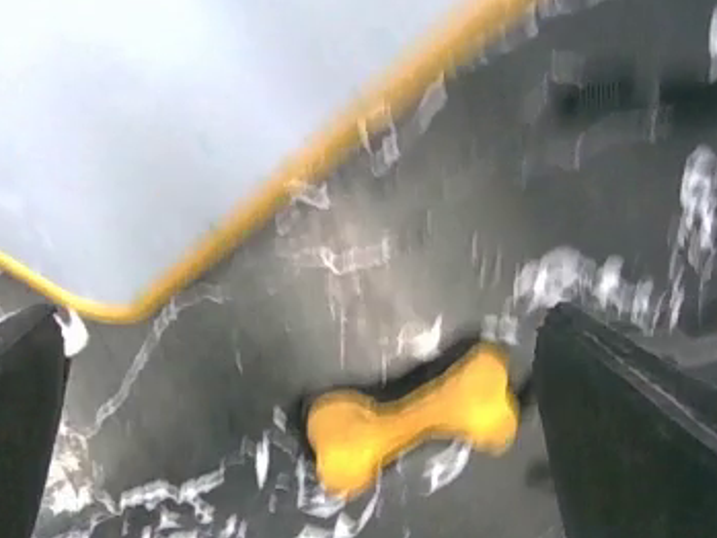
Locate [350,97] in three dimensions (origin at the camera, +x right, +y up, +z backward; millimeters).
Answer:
(-2, 41, -209)

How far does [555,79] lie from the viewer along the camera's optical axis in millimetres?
346

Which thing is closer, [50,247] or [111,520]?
[50,247]

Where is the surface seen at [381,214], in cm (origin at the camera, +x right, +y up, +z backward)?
(0.8, 2.1, -33.4)

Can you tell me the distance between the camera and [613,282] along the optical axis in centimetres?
34.6

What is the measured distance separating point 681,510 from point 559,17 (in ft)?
0.94

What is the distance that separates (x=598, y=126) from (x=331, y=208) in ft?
0.36

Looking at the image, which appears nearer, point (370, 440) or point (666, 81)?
point (370, 440)

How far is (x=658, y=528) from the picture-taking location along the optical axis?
10.1 centimetres

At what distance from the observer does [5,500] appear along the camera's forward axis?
118mm

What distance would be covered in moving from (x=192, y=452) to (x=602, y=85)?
20.9 cm

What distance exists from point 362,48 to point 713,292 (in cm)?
21.3

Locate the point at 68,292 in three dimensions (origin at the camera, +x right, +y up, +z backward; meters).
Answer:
(-0.101, -0.008, -0.306)

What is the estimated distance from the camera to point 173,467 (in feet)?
1.05

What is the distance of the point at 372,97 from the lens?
0.21 meters

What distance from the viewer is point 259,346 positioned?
0.33m

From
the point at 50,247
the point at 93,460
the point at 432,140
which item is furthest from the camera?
the point at 432,140

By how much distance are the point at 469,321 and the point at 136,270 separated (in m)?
0.12

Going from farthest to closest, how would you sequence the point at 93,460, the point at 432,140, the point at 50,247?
1. the point at 432,140
2. the point at 93,460
3. the point at 50,247

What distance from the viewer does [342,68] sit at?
20.2 cm

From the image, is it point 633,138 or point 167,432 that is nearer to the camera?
point 167,432

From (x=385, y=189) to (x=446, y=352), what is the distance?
64 mm

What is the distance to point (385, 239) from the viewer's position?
1.096 feet
